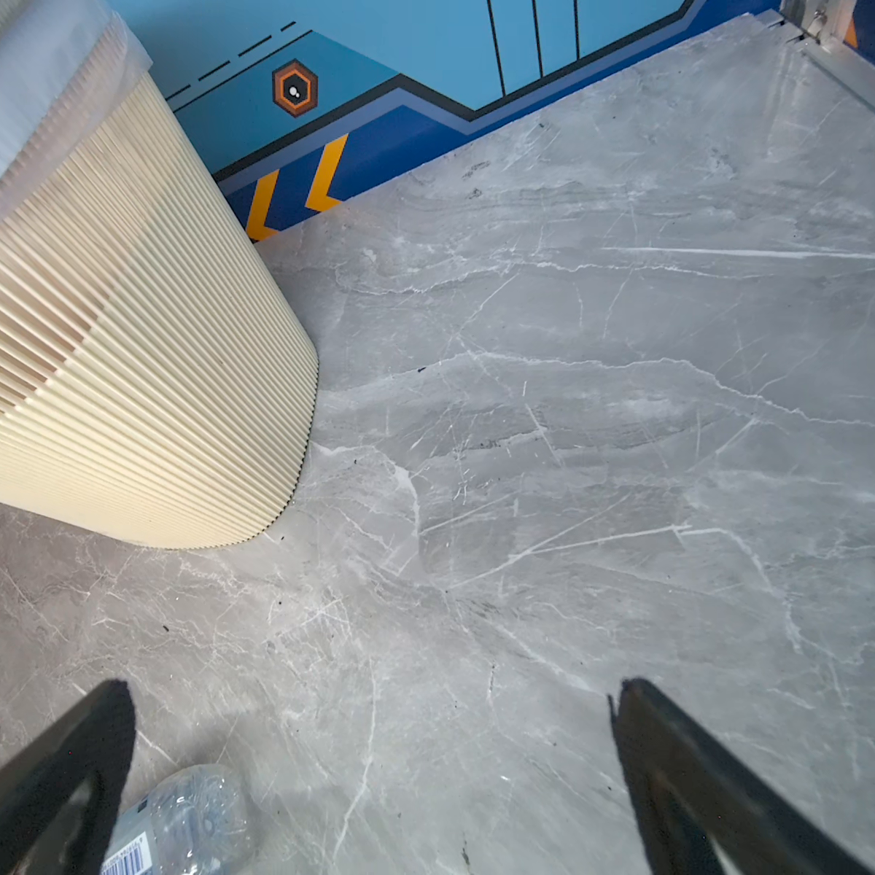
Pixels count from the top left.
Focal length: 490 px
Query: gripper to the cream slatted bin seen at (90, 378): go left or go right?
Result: Left.
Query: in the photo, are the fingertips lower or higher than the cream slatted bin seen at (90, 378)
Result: Lower.
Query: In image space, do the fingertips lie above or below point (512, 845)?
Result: Above.
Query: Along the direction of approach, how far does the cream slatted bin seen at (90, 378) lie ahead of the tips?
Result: 15.4 centimetres.
